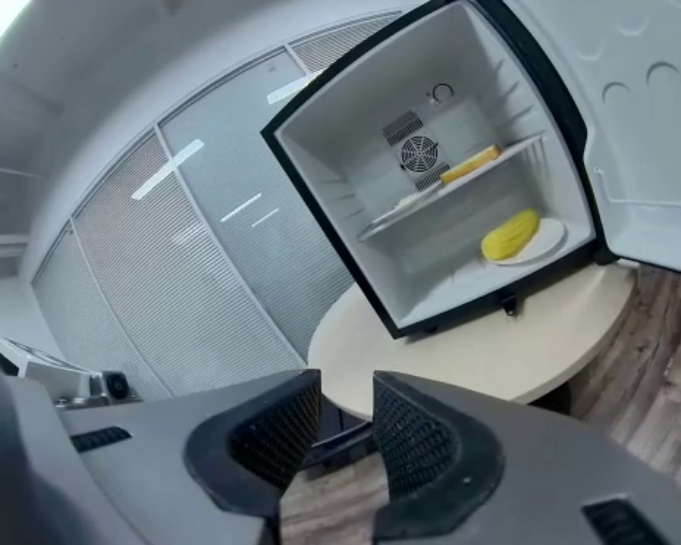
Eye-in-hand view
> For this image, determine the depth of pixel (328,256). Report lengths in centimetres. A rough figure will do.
approx. 139cm
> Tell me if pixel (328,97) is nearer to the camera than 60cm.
yes
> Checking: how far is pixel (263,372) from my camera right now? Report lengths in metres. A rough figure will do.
approx. 1.47m
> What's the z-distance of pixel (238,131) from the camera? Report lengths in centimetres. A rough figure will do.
approx. 125cm
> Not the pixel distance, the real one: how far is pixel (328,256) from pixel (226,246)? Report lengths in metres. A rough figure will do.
approx. 0.66m
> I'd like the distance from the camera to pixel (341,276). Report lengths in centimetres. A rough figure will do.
approx. 141cm
